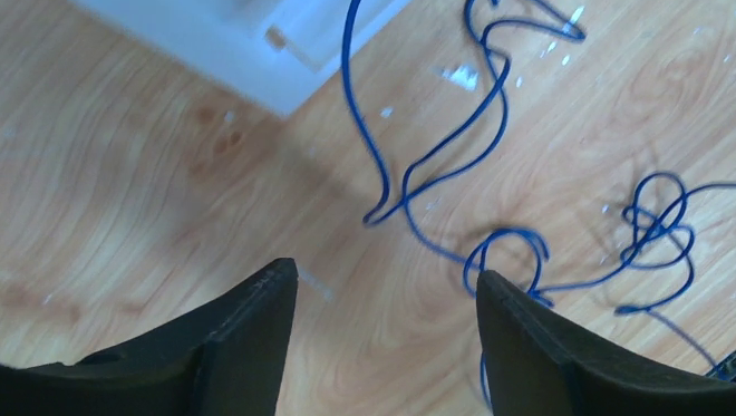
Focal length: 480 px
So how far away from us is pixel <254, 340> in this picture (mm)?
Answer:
105
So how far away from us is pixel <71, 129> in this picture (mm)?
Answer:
149
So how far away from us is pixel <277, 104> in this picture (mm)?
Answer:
120
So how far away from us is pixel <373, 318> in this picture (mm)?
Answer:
199
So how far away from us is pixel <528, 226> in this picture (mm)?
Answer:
193
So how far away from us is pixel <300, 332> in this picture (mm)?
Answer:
196
